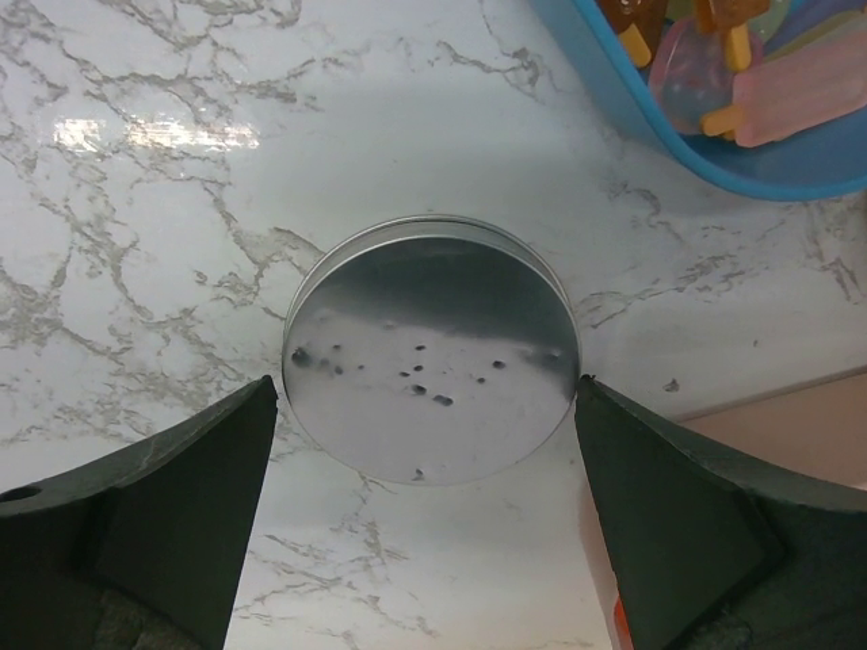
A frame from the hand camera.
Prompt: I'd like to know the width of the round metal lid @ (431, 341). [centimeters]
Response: That'd be about 7.8 cm.

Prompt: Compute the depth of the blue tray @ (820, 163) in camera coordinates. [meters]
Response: Approximately 0.102 m.

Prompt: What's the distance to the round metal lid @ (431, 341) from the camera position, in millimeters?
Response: The camera is 139 mm from the round metal lid @ (431, 341).

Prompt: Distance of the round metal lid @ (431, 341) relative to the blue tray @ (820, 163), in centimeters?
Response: roughly 9.1 cm

